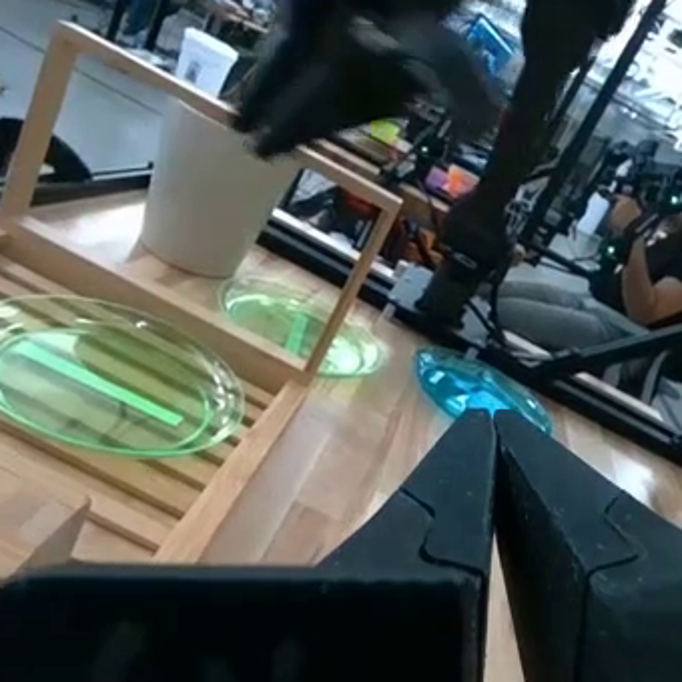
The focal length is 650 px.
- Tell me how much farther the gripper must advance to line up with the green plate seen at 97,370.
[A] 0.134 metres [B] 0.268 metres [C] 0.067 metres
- B
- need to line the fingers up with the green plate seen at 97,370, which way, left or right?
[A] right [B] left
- B
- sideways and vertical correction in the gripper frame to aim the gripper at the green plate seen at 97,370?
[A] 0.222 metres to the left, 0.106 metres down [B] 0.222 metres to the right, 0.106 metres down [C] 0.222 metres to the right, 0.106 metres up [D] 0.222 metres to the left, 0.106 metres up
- A
